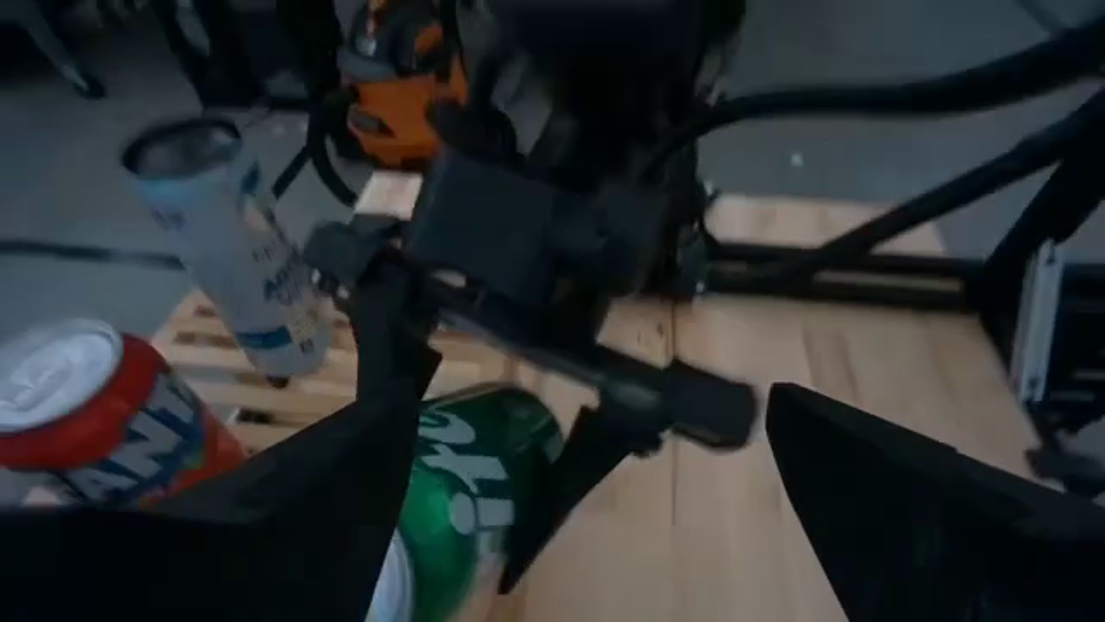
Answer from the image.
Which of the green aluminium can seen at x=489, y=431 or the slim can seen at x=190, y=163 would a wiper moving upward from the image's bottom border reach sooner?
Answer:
The green aluminium can.
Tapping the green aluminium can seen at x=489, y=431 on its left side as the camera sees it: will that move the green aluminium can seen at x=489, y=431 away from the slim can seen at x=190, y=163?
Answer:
Yes.
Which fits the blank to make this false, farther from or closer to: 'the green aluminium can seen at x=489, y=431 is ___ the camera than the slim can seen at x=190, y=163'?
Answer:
Farther from.
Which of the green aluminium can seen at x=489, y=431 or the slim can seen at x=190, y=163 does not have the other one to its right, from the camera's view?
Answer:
The green aluminium can.
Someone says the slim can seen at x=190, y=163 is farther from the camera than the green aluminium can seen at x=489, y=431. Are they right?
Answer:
Yes.
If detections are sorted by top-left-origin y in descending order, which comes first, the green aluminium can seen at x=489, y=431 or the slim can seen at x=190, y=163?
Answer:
The green aluminium can.
